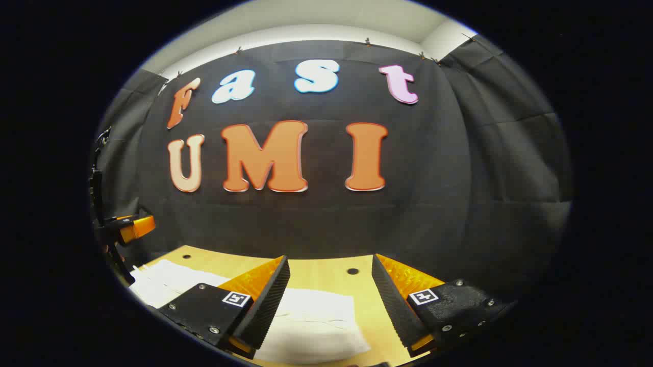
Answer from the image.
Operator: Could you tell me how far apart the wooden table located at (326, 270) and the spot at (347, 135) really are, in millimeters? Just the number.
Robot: 647
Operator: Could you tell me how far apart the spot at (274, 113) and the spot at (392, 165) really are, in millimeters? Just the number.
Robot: 532
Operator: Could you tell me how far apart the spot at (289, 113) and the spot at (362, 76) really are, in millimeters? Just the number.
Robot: 365
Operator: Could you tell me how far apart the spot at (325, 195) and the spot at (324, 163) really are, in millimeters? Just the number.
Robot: 141
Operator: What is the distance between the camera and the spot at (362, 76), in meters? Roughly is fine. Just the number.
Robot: 0.53
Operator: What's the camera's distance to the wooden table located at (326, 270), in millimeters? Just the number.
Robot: 640
